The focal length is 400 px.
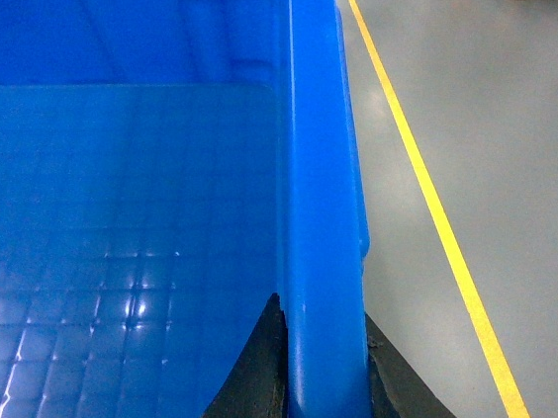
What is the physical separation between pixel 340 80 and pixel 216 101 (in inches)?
8.45

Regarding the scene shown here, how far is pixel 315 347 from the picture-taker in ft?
0.247

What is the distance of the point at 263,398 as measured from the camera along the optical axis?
0.227 feet

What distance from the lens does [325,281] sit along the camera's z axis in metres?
0.082

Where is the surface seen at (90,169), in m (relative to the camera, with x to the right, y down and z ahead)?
(-0.134, -0.028, 0.281)

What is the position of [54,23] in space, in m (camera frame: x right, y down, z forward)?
(-0.150, -0.125, 0.265)

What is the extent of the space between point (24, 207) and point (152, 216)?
0.297 feet

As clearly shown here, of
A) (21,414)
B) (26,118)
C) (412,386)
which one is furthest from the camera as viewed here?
(26,118)

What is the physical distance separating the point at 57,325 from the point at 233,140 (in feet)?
0.542

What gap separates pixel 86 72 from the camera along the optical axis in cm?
30.4

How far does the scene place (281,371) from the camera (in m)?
0.078

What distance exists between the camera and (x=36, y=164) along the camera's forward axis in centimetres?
28.4

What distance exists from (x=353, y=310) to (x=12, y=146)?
307 millimetres

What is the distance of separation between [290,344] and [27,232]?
25.2cm

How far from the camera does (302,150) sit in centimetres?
9.6

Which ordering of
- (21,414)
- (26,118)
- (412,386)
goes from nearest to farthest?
1. (412,386)
2. (21,414)
3. (26,118)

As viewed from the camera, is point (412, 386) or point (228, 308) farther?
point (228, 308)

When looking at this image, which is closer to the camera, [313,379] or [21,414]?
[313,379]

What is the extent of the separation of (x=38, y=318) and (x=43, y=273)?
29mm

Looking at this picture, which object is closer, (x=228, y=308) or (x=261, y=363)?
(x=261, y=363)

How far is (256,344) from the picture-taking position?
3.12 inches

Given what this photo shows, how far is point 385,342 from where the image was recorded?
0.079 m

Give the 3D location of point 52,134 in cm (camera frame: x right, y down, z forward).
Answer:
(-16.8, -5.5, 29.5)
